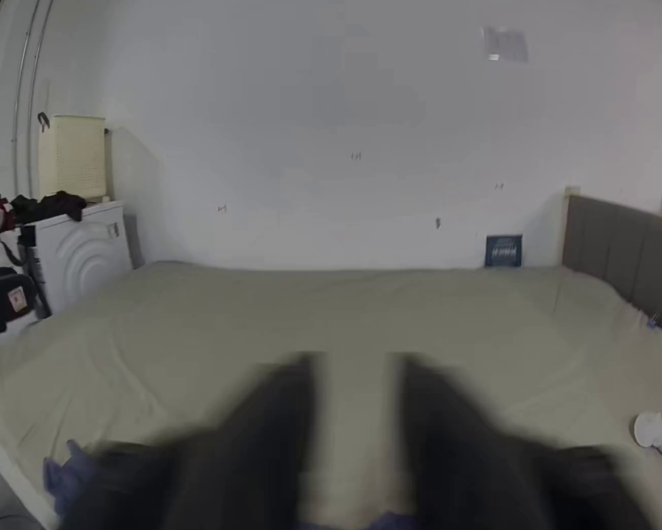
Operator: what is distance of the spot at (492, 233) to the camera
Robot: 1.102 meters
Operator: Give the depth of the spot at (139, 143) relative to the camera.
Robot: 1.274 meters
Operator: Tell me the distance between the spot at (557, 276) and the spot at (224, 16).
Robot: 1.878 meters
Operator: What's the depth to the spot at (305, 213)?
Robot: 1.220 meters
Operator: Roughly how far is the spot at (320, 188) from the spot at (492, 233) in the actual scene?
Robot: 0.767 meters
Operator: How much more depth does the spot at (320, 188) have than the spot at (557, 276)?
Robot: 0.318 meters
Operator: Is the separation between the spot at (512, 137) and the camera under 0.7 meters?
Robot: Nope
